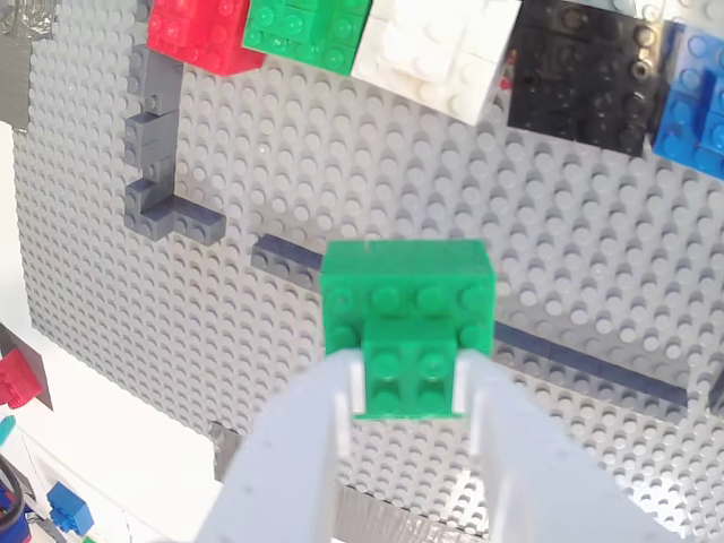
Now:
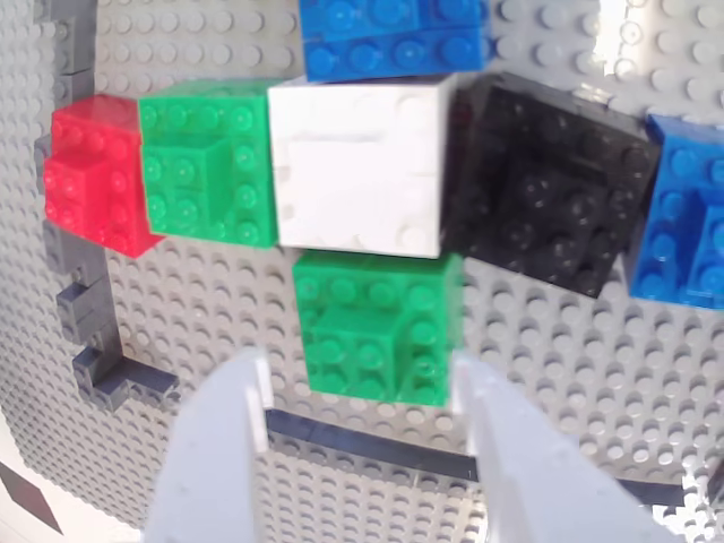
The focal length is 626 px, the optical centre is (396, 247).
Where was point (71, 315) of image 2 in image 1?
[139, 137]
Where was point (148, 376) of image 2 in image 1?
[196, 212]
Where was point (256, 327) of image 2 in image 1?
[316, 165]
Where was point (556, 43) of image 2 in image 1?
out of view
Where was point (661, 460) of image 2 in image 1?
[668, 353]
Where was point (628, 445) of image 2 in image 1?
[640, 329]
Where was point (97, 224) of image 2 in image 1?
[196, 41]
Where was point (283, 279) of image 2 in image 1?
[350, 120]
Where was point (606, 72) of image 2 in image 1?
out of view
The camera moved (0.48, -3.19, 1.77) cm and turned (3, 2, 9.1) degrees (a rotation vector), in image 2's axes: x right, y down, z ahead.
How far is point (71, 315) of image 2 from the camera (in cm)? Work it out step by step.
Same point in image 1: (139, 137)
Lens distortion: too large to triangulate
Estimated depth ≈ 15.9 cm
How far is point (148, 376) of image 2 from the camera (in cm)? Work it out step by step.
Same point in image 1: (196, 212)
Lens distortion: too large to triangulate
Estimated depth ≈ 18.2 cm
